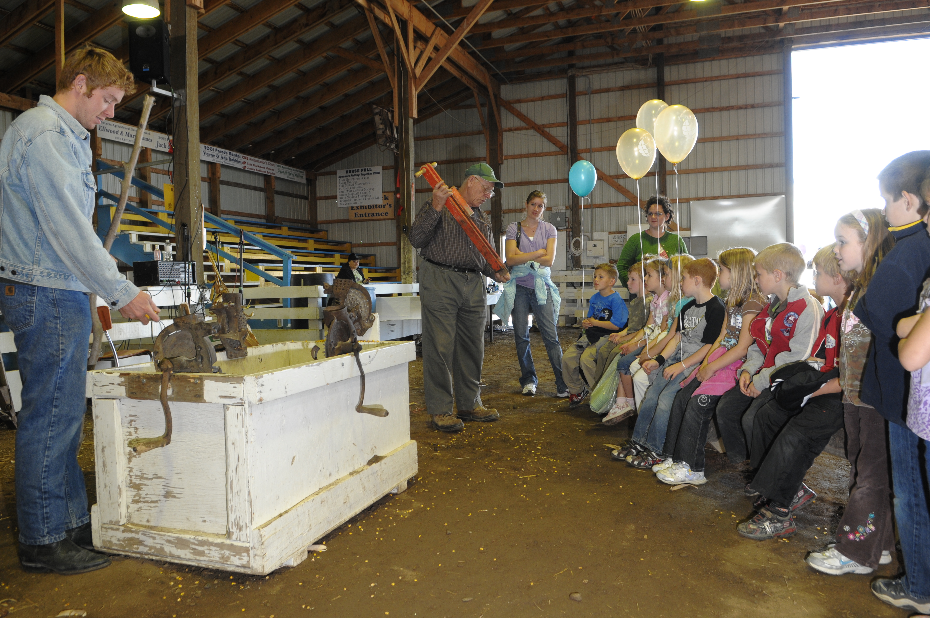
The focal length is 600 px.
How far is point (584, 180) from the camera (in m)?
5.68
